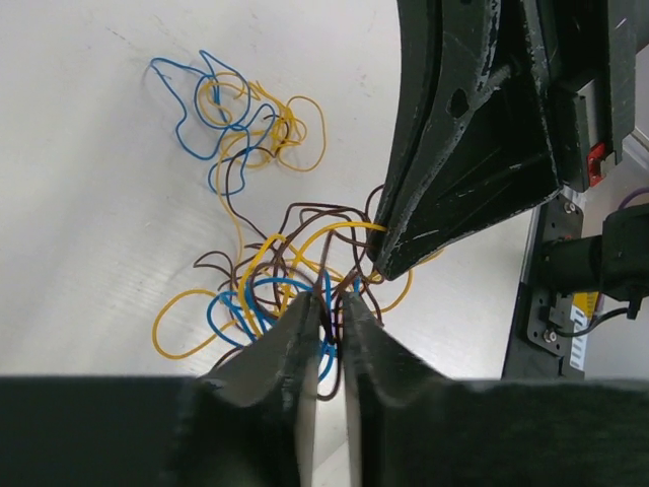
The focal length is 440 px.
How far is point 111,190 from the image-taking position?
318 millimetres

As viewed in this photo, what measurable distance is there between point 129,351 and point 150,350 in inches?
0.55

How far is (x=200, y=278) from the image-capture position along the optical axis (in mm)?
337

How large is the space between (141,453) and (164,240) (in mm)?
319

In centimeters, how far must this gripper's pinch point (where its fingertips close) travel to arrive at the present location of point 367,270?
25.5

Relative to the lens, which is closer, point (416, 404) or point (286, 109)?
point (416, 404)

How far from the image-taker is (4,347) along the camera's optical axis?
0.904 ft

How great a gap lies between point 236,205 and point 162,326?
110 mm

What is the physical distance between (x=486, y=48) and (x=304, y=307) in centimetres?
9.3

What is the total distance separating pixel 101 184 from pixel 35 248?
61mm

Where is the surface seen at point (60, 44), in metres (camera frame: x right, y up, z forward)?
(-0.192, 0.144, 0.319)

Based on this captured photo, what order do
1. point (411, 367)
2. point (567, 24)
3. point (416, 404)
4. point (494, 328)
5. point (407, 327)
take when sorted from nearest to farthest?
point (416, 404) → point (411, 367) → point (567, 24) → point (407, 327) → point (494, 328)

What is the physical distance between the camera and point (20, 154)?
0.296 metres

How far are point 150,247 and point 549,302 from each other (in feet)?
1.418

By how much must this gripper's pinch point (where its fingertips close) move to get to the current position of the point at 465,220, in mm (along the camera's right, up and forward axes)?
(59, 30, 39)

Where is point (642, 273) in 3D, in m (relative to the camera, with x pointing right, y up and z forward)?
(0.297, -0.028, 0.395)

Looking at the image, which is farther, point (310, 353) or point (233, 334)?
point (233, 334)

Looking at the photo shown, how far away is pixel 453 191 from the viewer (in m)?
0.176

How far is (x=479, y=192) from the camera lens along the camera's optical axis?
0.587 feet

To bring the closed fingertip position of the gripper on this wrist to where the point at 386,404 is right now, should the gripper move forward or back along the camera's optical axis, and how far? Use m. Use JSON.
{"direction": "back", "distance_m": 0.110}

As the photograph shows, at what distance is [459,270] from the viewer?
0.453 m

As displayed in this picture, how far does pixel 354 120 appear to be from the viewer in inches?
16.80

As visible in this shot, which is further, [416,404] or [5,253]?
[5,253]

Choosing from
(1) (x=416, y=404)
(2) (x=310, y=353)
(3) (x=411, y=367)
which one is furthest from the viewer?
(2) (x=310, y=353)

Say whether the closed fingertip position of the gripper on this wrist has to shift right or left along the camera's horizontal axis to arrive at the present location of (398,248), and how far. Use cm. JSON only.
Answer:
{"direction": "right", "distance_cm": 2.9}

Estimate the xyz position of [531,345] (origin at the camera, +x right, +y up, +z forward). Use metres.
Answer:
(0.234, -0.115, 0.483)

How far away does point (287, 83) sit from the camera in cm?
40.0
